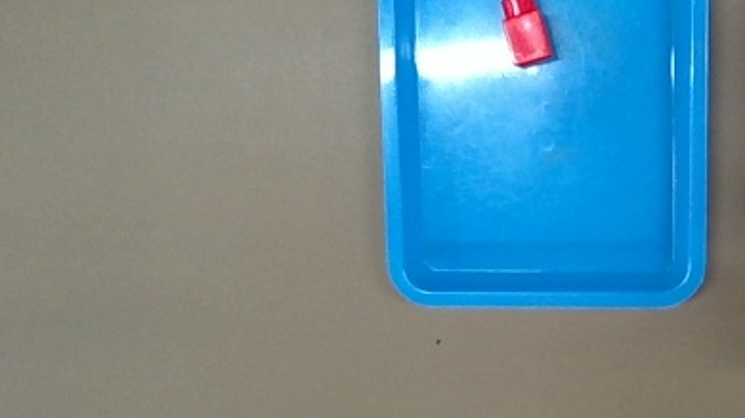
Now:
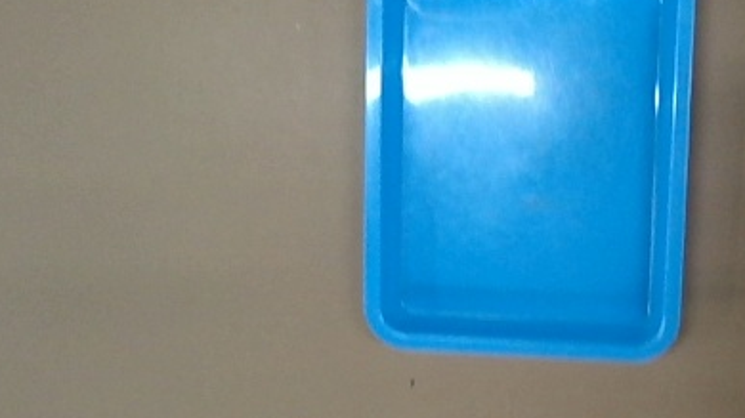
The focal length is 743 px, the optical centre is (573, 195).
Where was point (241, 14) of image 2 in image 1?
out of view
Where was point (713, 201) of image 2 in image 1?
[733, 144]
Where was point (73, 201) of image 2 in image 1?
[87, 175]
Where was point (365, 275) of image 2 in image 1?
[387, 235]
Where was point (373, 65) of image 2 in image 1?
[385, 22]
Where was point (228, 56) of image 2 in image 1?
[236, 20]
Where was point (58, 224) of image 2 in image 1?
[73, 198]
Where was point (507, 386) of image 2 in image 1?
[534, 340]
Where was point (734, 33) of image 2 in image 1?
out of view
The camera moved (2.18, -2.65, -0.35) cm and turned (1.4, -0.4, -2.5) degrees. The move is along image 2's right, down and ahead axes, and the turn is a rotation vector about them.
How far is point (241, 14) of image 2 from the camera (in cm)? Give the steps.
In image 1: out of view, so can't triangulate
Estimated depth ≈ 63.4 cm
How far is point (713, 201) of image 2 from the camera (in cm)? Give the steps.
In image 1: (733, 144)
Lens distortion: small
Without the rotation = (733, 144) rotated by (-1.4, 0.4, 2.5) degrees = (740, 169)
Shift in y = 169 - 201 = -32 px
Pixels from centre = 169 - 195 = -26 px
Depth = (focal length · move down - pixels from centre · move ahead) / shift = (743 · (-2.65) - (-26) · (-0.35)) / (-32) = (-1968.95 - 9.1) / (-32) = -1978.05 / (-32) = 61.8 cm
